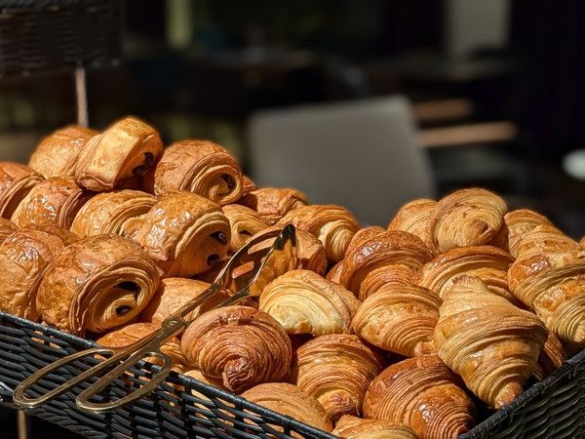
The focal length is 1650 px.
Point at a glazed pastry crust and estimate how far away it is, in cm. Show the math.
Position in the image: (97, 285)
Edge pixels: (36, 308), (153, 262)
Span in pixels = √((153 - 36)² + (308 - 262)²) = 126 px
Actual span ≈ 8.4 cm
Distance from the camera = focal length × actual span / span in pixels = 1650 × 8.4 / 126 = 110.0 cm
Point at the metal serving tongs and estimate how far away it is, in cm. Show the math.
Position in the image: (125, 358)
Edge pixels: (23, 407), (296, 243)
Span in pixels = √((296 - 23)² + (407 - 243)²) = 318 px
Actual span ≈ 21.6 cm
Distance from the camera = focal length × actual span / span in pixels = 1650 × 21.6 / 318 = 112.1 cm
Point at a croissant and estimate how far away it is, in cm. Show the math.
Position in the image: (487, 340)
Edge pixels: (453, 284), (520, 393)
Span in pixels = √((520 - 453)² + (393 - 284)²) = 128 px
Actual span ≈ 7.8 cm
Distance from the camera = focal length × actual span / span in pixels = 1650 × 7.8 / 128 = 100.5 cm
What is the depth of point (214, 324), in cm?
105.7
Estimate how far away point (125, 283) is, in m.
1.114
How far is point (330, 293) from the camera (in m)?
1.094
